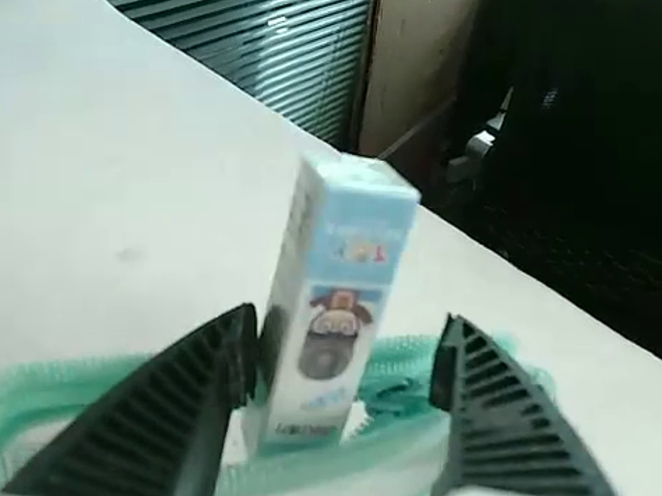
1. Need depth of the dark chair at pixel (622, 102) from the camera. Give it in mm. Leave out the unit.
588
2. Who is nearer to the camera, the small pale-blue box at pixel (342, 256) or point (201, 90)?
small pale-blue box at pixel (342, 256)
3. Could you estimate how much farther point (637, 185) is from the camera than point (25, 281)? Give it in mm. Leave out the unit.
256
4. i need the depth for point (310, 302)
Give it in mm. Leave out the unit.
122
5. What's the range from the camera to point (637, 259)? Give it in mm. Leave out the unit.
669
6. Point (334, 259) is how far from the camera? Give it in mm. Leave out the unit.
120
